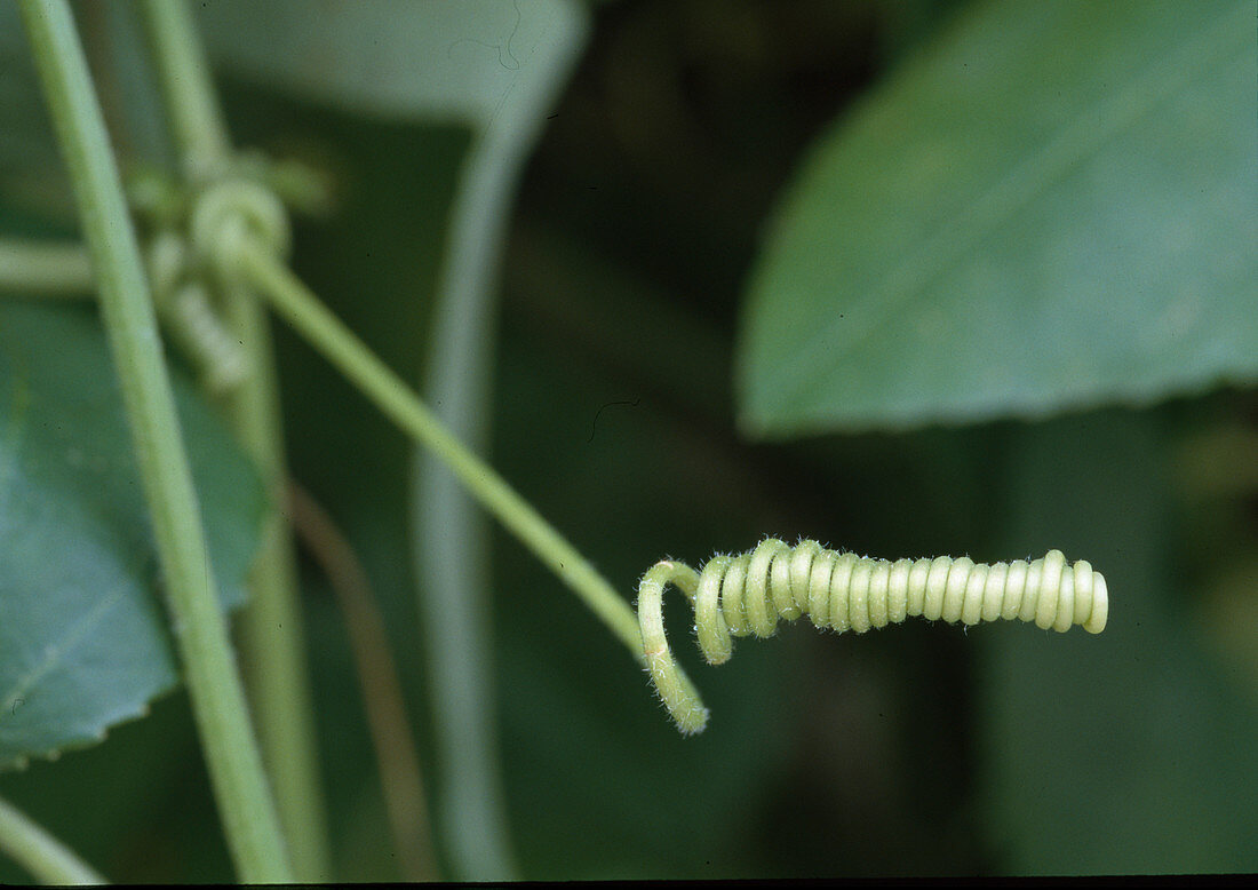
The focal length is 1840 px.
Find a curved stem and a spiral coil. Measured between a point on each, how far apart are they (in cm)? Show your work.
Curved stem: pixel (431, 436), depth ≈ 10.8 cm
Spiral coil: pixel (850, 602), depth ≈ 8.9 cm
Gap in the image plane ≈ 2.4 cm
Depth gap = 10.8 - 8.9 = 1.9 cm
Distance = √(gap in the image plane² + depth gap²) = √(2.4² + 1.9²) = 3.1 cm
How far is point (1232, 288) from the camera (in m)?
0.113
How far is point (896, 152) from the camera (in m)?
0.129
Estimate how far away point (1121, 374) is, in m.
0.115
